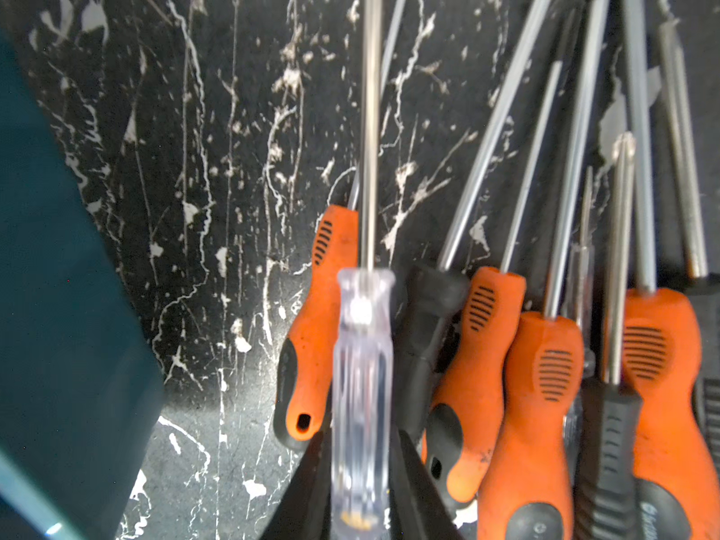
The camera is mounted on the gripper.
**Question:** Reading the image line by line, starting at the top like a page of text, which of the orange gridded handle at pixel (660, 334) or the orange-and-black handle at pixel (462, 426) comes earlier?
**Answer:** the orange gridded handle

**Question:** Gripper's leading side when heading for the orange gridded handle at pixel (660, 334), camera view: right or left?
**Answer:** right

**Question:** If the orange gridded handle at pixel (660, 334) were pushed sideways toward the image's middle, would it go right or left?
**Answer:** left

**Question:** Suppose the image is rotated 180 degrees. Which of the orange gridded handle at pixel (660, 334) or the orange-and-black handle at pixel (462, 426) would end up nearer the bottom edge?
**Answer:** the orange gridded handle

